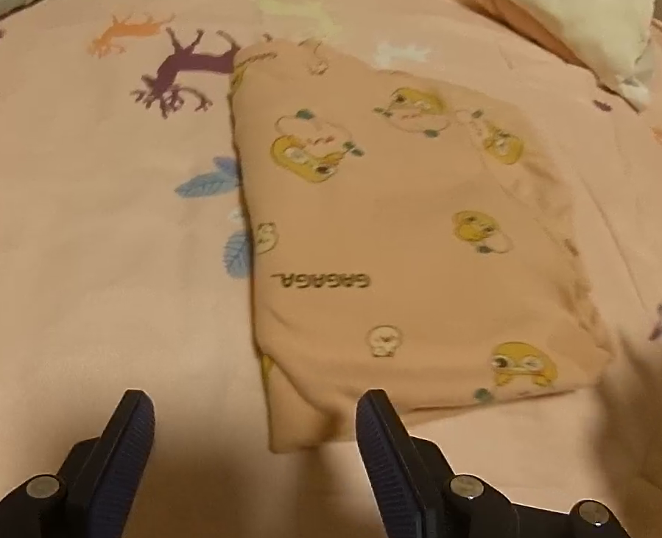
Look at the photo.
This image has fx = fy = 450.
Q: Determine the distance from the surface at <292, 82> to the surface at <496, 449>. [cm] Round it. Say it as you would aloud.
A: Twenty-one centimetres
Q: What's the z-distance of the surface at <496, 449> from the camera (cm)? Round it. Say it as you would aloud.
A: Seventeen centimetres
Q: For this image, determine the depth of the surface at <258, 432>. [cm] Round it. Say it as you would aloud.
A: Fifteen centimetres
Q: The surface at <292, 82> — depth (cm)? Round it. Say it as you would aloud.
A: Twenty-four centimetres
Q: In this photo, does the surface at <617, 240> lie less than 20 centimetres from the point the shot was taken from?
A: No
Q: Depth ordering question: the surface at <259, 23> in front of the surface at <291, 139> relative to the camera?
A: No
